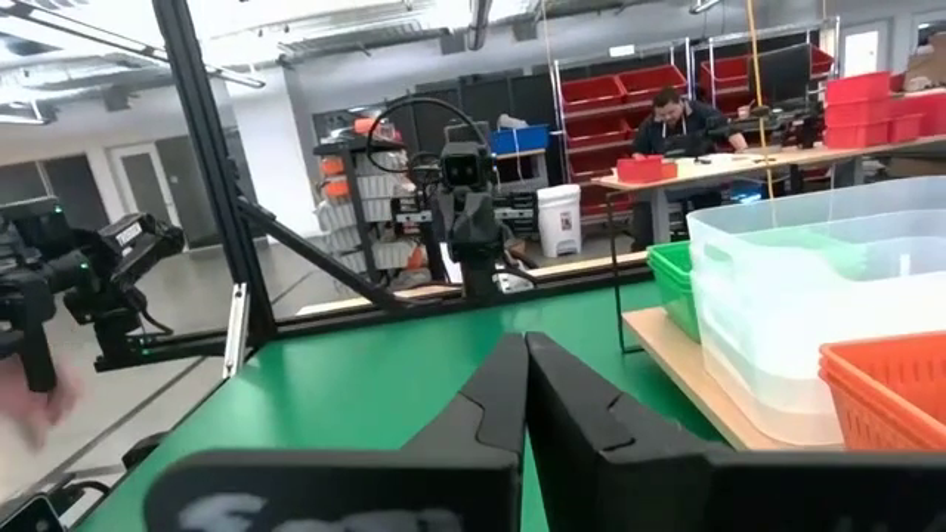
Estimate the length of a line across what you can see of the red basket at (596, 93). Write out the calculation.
Physical size ≈ 49.2 cm
Edge pixels: (563, 98), (623, 89)
Size in pixels = sqrt((623 - 563)^2 + (98 - 89)^2) = 61 px
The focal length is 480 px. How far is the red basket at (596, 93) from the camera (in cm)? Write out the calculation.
Depth = focal length * physical size / size in pixels = 480 * 49.2 / 61 = 387.1 cm
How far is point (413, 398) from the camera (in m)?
0.520
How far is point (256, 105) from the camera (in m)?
4.439
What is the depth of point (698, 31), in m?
3.982
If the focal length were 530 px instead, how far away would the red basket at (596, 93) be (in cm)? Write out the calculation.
Depth = focal length * physical size / size in pixels = 530 * 49.2 / 61 = 427.5 cm
